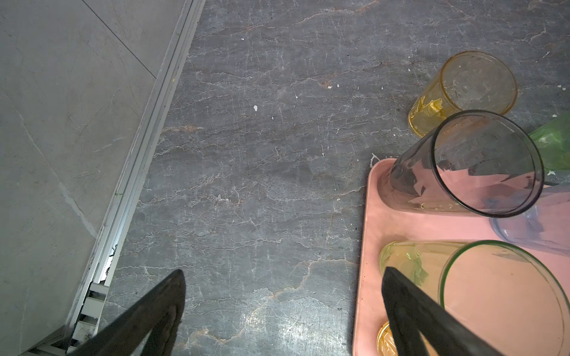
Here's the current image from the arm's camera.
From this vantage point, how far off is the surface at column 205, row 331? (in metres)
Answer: 0.264 m
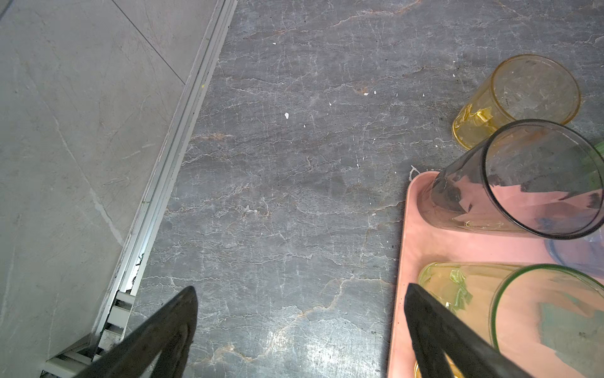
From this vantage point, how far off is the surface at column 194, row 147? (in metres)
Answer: 0.341 m
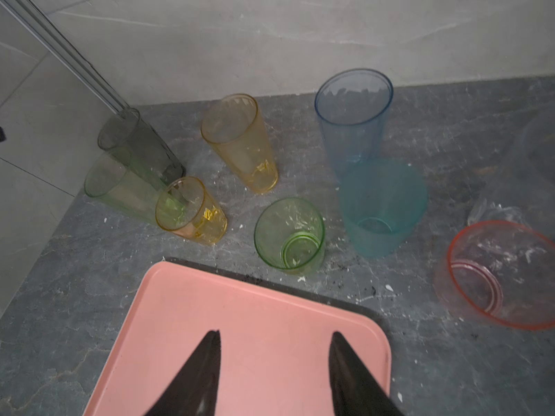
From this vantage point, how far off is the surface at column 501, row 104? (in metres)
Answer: 0.357 m
